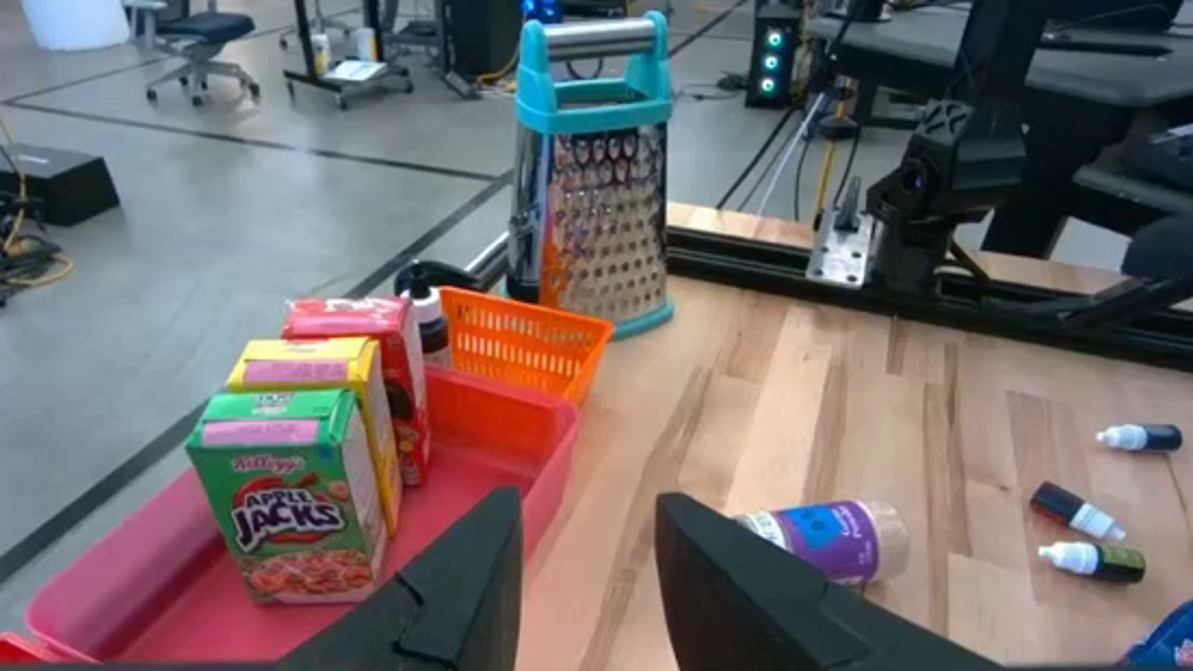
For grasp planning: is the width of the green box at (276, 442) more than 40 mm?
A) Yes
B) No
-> A
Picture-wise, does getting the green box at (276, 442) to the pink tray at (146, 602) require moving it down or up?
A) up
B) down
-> B
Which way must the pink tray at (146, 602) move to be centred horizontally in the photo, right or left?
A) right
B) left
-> A
